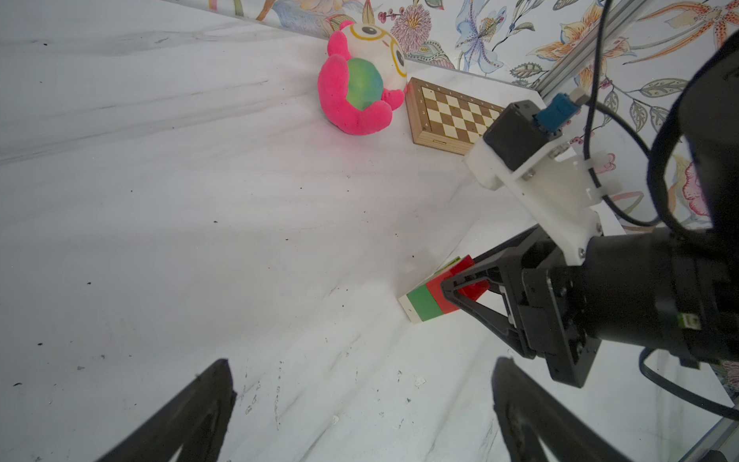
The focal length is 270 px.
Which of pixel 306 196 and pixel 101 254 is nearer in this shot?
pixel 101 254

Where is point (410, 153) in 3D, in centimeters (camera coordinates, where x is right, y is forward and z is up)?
(6.4, 42.2, 11.6)

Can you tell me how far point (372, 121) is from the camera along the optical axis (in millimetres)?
352

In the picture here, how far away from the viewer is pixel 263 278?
0.264m

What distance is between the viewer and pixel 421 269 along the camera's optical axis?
1.113ft

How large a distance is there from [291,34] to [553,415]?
53.7 cm

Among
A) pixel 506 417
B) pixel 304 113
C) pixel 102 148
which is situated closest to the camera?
pixel 506 417

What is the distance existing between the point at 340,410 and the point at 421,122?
373 mm

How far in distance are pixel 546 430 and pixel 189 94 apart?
0.415 metres

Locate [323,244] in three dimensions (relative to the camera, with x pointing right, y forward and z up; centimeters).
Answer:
(-5.3, 30.2, -1.4)

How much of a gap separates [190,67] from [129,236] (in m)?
0.226

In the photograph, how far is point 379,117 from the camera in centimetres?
34.7

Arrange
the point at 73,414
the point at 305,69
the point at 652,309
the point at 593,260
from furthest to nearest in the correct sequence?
the point at 305,69, the point at 73,414, the point at 593,260, the point at 652,309

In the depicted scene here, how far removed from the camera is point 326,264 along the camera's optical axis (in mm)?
294

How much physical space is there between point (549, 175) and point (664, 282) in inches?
2.80

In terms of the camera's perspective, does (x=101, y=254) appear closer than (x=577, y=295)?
No

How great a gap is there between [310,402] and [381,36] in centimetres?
43.5

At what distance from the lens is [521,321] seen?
0.156 m

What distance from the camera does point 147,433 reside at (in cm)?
6.4

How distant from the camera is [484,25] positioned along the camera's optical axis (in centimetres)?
57.3

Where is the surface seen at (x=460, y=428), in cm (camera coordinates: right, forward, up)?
(9.3, 27.8, -18.8)

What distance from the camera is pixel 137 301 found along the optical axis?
0.218 metres

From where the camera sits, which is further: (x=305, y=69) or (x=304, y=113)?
(x=305, y=69)
